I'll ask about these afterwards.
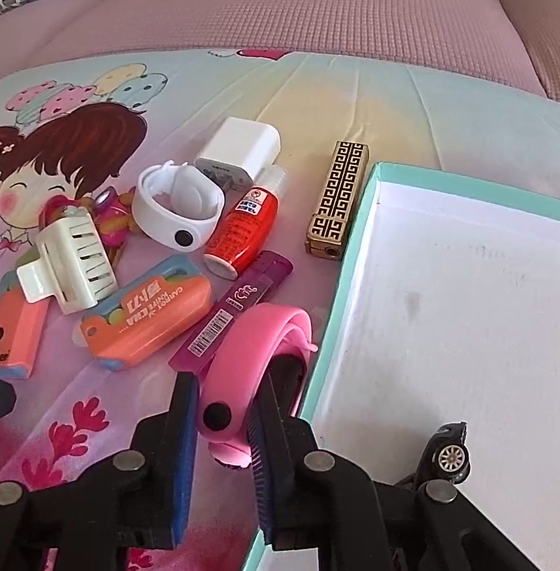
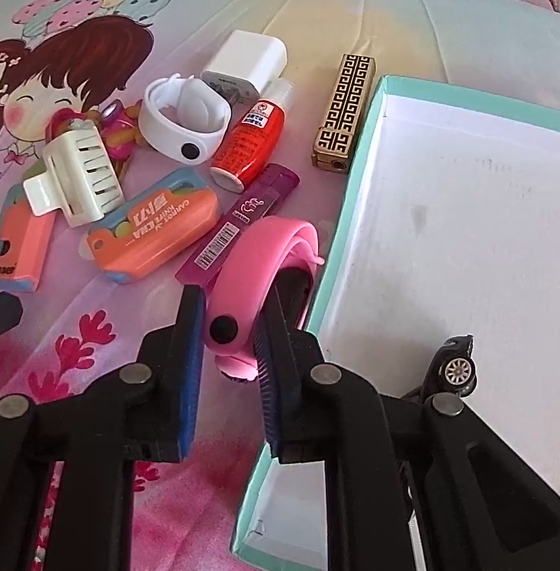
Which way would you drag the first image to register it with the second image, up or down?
Up
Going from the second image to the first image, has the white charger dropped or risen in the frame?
Dropped
